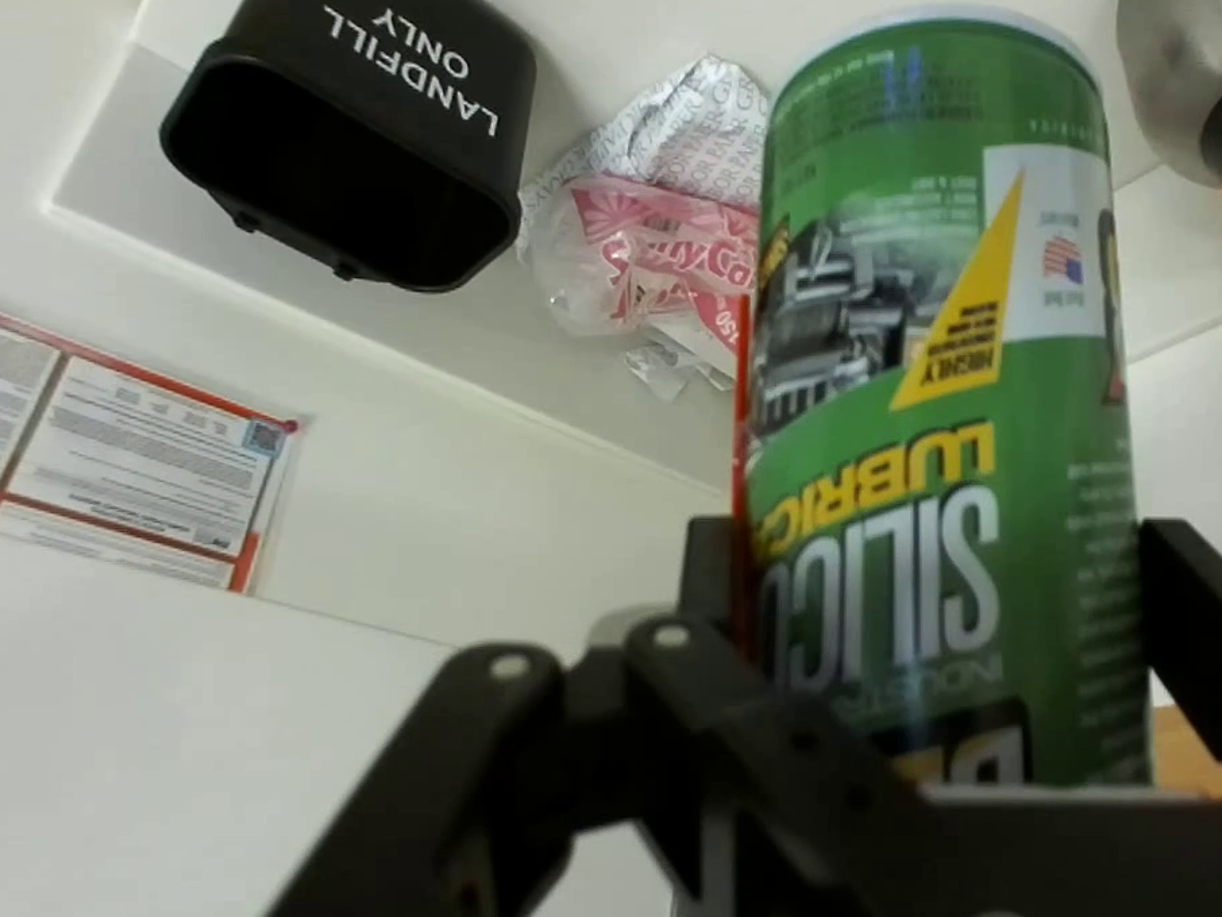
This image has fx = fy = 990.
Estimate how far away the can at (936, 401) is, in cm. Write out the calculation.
Real size ≈ 6.0 cm
Edges: (742, 414), (1125, 390)
Apparent size = √((1125 - 742)² + (414 - 390)²) = 384 px
Depth = focal length · real size / apparent size = 990 · 6.0 / 384 = 15.5 cm
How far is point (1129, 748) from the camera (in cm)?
13.6
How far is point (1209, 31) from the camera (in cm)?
53.5
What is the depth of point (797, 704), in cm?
10.0
